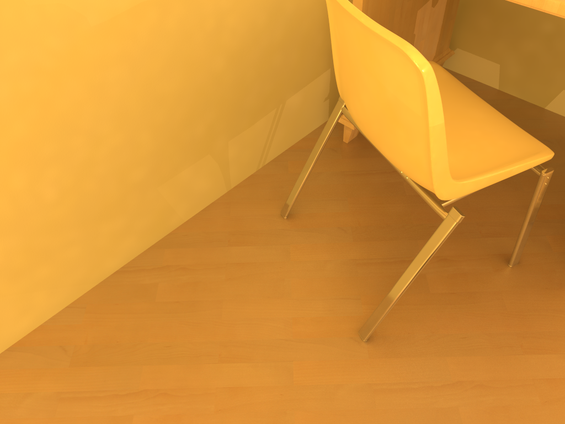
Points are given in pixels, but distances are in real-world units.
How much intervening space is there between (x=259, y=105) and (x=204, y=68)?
0.29 meters

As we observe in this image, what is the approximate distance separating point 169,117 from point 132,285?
0.51 metres

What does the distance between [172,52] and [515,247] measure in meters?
1.08

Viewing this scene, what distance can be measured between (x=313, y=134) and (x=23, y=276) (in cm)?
112

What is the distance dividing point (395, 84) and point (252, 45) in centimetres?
63

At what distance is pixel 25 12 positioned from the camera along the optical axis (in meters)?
0.95

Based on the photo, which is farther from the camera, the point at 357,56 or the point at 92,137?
the point at 92,137

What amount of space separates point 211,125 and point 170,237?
39 cm

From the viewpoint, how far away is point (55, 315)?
1.42 metres

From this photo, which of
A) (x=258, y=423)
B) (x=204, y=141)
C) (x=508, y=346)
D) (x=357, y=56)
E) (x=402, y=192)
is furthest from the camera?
(x=402, y=192)

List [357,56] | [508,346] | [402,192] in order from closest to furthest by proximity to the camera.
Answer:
[357,56] < [508,346] < [402,192]

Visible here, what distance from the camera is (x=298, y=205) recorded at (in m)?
1.66

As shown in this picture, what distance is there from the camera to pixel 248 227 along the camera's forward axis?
161cm

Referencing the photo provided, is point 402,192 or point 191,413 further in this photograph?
point 402,192

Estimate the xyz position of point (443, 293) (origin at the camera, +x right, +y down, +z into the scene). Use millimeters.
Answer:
(464, 234, 1407)

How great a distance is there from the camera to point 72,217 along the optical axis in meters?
1.28

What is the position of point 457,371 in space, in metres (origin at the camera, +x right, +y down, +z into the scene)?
(0.45, 0.41, 1.25)

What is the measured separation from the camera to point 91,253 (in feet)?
4.60

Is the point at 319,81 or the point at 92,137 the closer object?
the point at 92,137

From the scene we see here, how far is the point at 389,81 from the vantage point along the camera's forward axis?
964 millimetres

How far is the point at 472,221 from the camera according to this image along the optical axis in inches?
62.3

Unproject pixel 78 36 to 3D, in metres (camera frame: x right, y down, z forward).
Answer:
(-0.44, -0.38, 1.05)

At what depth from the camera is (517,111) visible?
195cm
